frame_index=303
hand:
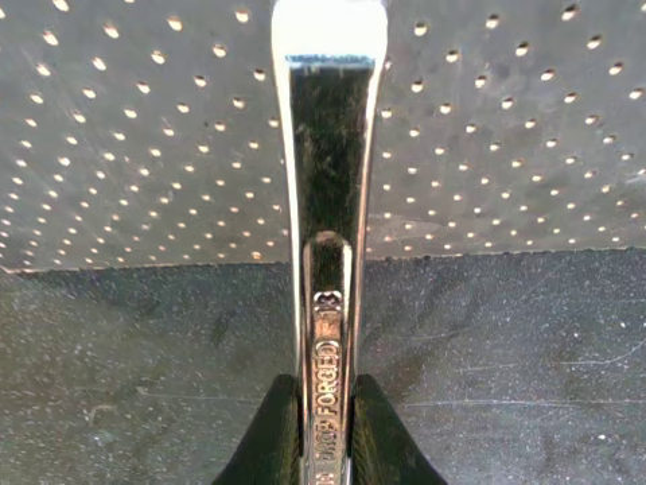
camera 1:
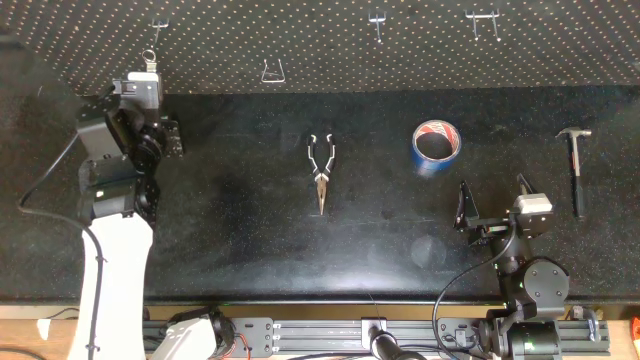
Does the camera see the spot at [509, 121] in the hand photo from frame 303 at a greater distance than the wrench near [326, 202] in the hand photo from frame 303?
Yes.
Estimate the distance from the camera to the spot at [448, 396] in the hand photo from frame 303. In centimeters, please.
26.0 cm or so.
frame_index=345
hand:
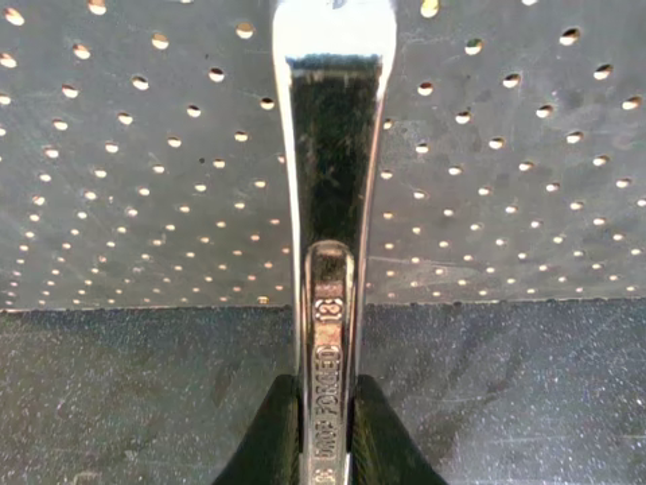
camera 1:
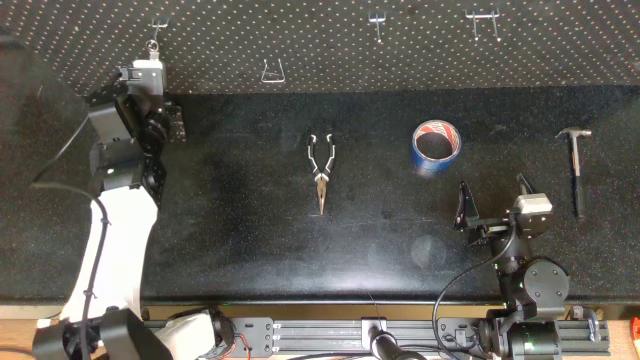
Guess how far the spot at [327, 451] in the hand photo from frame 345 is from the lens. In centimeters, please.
Maybe 9.0 cm.
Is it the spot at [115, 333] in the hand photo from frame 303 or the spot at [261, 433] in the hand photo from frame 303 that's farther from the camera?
The spot at [115, 333] in the hand photo from frame 303 is farther.
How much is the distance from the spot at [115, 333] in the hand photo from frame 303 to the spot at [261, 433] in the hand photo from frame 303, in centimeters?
~27.5 cm
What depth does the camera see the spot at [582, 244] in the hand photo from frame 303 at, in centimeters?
Looks like 28.3 cm.
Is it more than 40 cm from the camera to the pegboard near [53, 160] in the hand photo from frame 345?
No.
